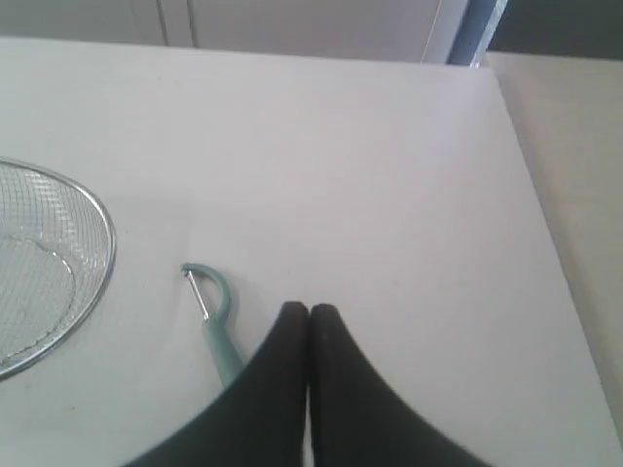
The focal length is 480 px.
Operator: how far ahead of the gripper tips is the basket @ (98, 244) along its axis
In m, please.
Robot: 0.278 metres ahead.
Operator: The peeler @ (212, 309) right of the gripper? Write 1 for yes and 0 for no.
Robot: 0
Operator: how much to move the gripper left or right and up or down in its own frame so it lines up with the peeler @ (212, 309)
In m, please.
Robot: Move the gripper 0.084 metres to the left and 0.152 metres down.
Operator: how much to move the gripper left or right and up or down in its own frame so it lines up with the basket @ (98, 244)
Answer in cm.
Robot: To center the basket @ (98, 244) on the tool axis, the gripper moves 17.8 centimetres to the left and 9.4 centimetres down.
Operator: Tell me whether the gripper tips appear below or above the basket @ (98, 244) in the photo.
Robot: The gripper tips appear below the basket @ (98, 244) in the photo.
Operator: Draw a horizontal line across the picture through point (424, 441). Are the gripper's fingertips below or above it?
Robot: In the picture, the gripper's fingertips are above point (424, 441).
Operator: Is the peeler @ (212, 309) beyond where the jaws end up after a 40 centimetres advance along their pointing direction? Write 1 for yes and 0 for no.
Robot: 0
